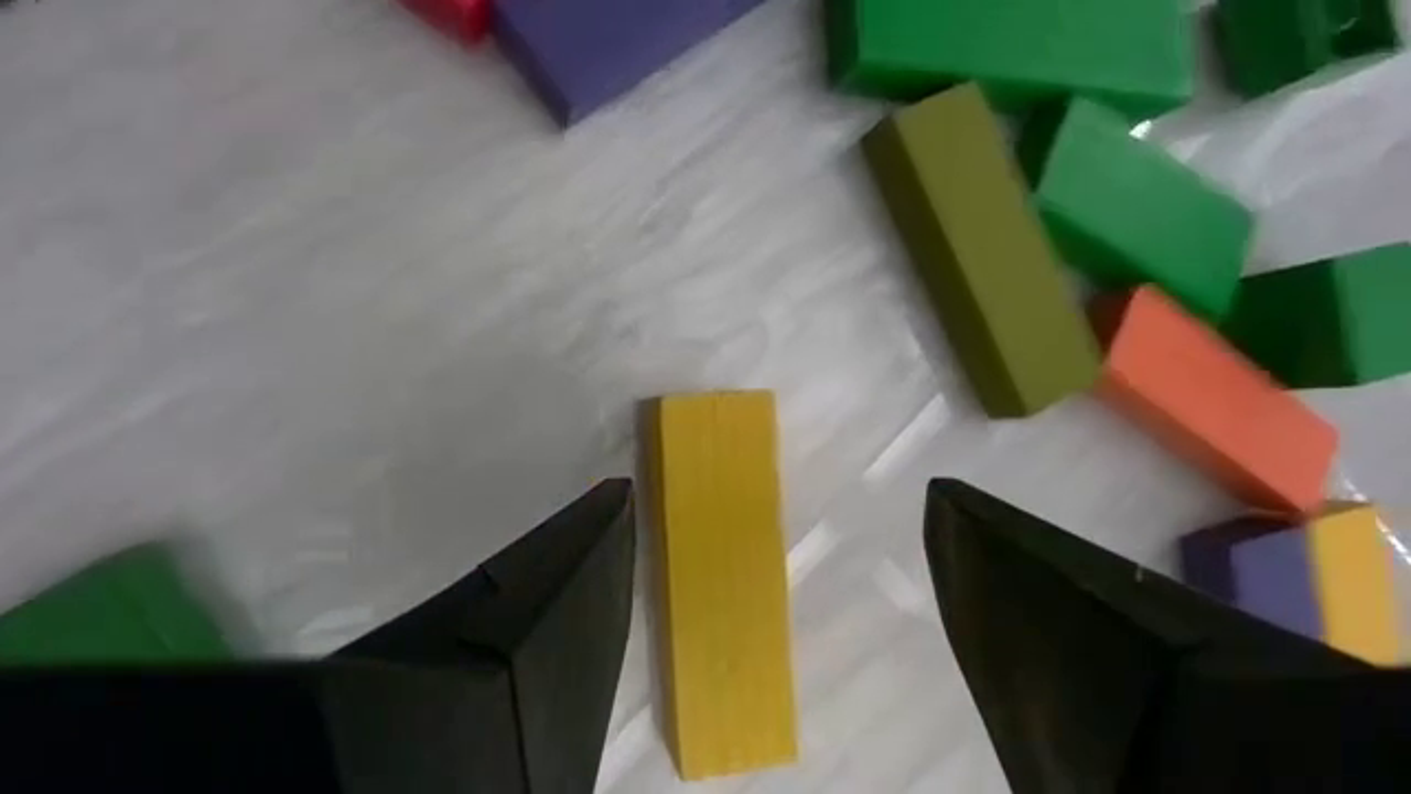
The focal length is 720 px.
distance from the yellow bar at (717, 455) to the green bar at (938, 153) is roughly 8.0 centimeters
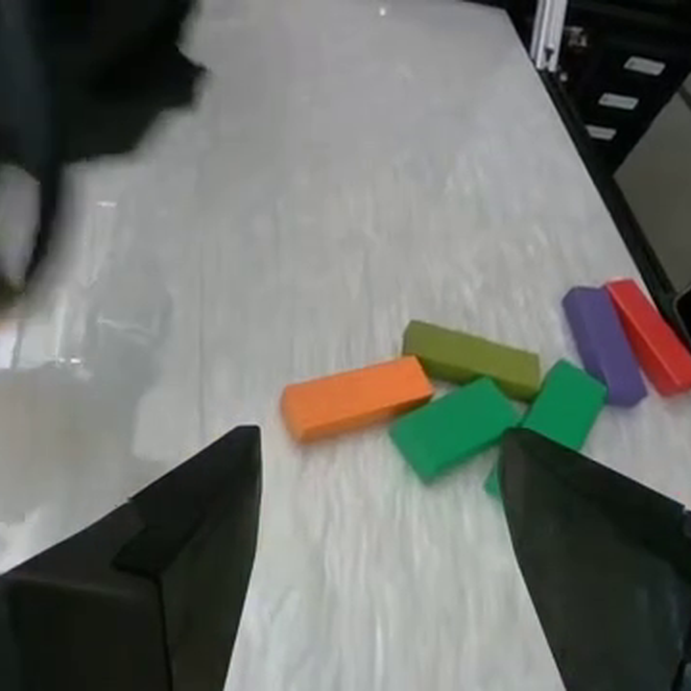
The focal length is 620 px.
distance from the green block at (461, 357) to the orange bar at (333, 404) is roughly 7.8 centimeters
